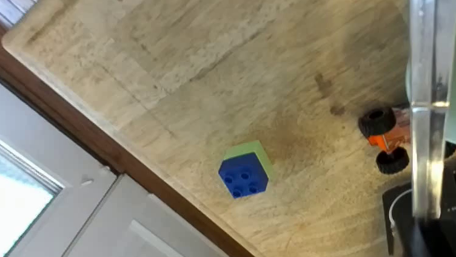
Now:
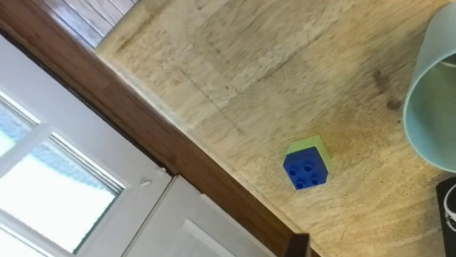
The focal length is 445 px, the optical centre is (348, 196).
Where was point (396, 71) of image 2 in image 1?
[339, 75]
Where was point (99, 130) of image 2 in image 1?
[34, 125]
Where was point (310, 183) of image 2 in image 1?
[248, 191]
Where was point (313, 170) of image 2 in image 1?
[251, 178]
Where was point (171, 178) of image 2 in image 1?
[116, 177]
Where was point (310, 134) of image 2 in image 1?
[249, 139]
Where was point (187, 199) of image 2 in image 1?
[134, 199]
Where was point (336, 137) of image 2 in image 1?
[277, 142]
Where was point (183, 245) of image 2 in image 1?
[129, 247]
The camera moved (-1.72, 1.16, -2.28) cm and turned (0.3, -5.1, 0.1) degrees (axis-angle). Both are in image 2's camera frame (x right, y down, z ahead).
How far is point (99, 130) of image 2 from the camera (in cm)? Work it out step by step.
Match in image 1: (34, 125)
Lens distortion: small
Without the rotation = (34, 125) rotated by (-0.3, 5.1, -0.1) degrees = (90, 132)
Shift in x = 90 - 99 = -9 px, too small to triangulate
Depth by eye ≈ 163.1 cm
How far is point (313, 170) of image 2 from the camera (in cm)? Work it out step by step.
Match in image 1: (251, 178)
Lens distortion: small
Without the rotation = (251, 178) rotated by (-0.3, 5.1, -0.1) degrees = (292, 181)
Shift in x = 292 - 313 = -21 px
Pixels from centre = 292 - 348 = -56 px
Depth = (focal length · move right - pixels from centre · move ahead) / shift = (445 · (-1.72) - (-56) · (-2.28)) / (-21) = (-765.4 - 127.68) / (-21) = -893.08 / (-21) = 42.5 cm
